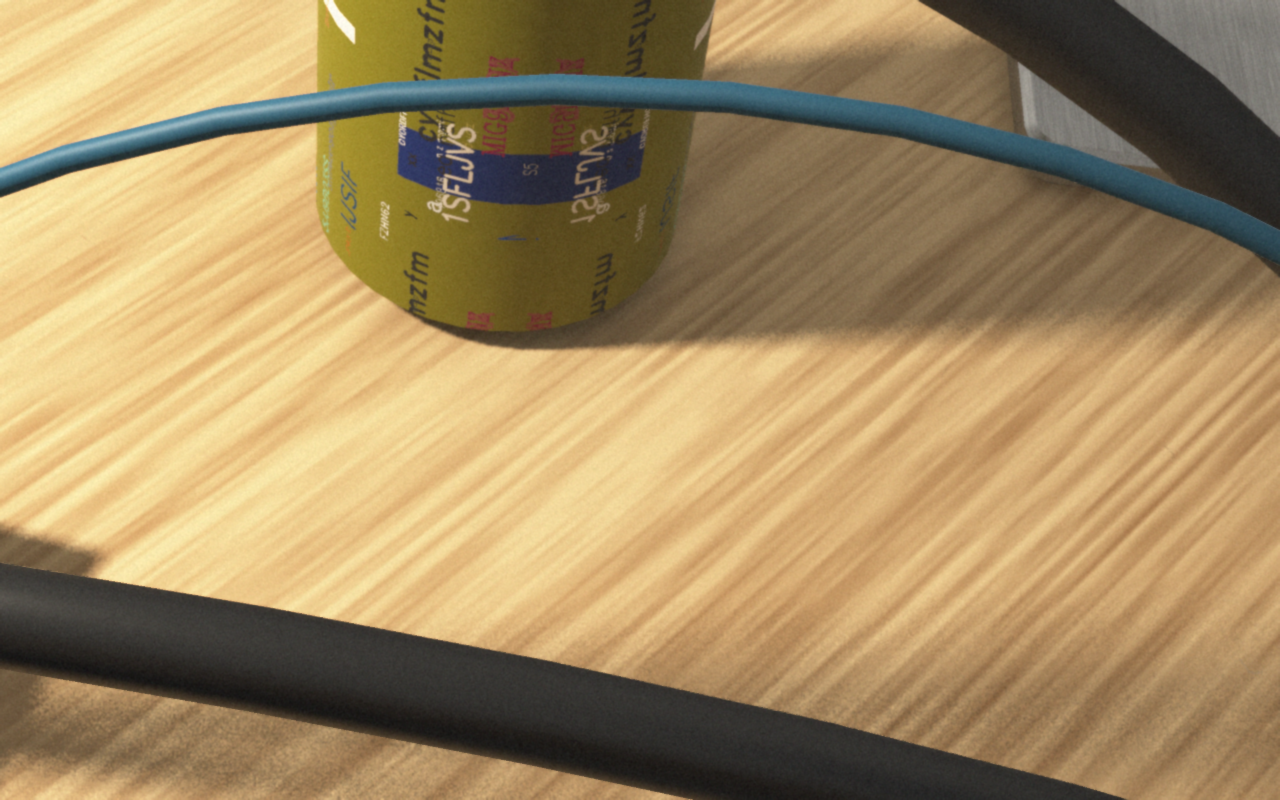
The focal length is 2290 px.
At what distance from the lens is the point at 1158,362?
19.00 inches

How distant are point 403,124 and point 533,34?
1.44 inches

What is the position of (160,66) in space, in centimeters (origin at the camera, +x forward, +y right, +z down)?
(50.6, -10.6, -7.4)

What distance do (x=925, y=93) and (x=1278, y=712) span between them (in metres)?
0.173

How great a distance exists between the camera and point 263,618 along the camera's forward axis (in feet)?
0.633

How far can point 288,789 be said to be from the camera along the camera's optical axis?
0.394 metres

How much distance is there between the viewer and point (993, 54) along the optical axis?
0.542m

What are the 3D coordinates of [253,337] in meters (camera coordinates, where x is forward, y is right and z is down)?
(0.459, -0.077, -0.013)

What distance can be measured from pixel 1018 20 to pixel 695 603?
16.7 centimetres

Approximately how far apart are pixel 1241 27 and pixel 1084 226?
0.073 meters

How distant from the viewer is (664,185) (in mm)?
452

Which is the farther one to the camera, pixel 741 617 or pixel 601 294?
pixel 601 294

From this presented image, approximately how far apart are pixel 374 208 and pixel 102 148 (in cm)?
16.7

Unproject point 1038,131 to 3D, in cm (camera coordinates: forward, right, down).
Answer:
(50.8, 8.8, -6.0)

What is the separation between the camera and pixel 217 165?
0.489m

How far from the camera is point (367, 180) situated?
44.1 centimetres

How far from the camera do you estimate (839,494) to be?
45.0cm

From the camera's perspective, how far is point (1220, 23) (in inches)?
21.25

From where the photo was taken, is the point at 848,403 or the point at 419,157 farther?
the point at 848,403

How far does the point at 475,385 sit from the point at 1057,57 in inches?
7.46
